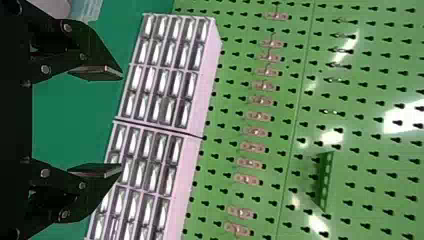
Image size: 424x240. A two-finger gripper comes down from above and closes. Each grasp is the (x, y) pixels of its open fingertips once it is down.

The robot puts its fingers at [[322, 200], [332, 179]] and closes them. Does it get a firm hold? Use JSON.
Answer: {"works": false, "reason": "too_narrow"}

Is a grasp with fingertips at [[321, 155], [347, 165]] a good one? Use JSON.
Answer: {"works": false, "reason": "off_balance"}

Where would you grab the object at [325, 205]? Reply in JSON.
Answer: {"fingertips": [[315, 179], [341, 184]]}

